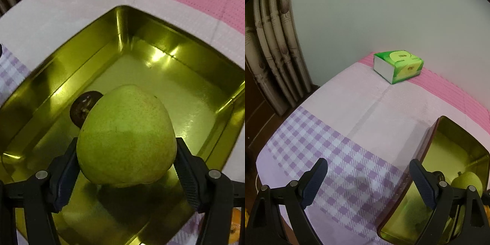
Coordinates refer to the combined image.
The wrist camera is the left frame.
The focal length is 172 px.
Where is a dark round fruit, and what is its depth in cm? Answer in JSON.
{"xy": [80, 107], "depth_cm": 15.5}
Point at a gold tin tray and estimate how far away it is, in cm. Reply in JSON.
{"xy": [234, 114], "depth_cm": 14.9}
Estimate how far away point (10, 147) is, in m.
0.16
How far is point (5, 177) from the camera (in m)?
0.14
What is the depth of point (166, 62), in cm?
19.9
